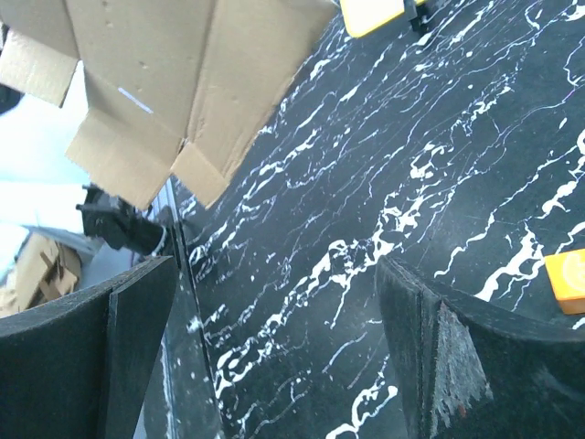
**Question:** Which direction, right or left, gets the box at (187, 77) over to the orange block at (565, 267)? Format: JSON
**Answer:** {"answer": "right"}

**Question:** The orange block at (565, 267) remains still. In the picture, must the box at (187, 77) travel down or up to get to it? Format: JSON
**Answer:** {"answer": "down"}

